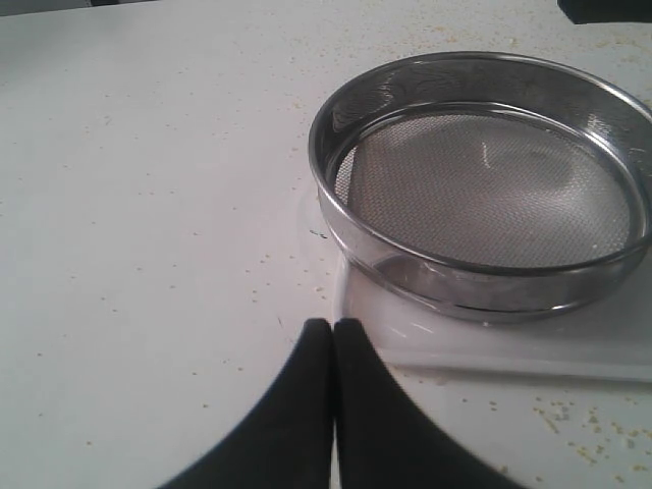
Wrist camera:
What is the remaining forward travel for the fingers to reach the white tray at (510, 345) in inches? Reply in plain English.
About 4.6 inches.

How far should the end effector advance along its axis to be level with the sieve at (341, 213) in inches? Reply in plain English.
The sieve: 5.7 inches.

What's the left-right separation from the fingertips to the sieve in inches? Reply in plain English.
Best guess: 0.3 inches right.

How far laterally do the gripper fingers have to travel to be aligned with the white tray in inches? Reply in plain English.
Around 3.7 inches right.

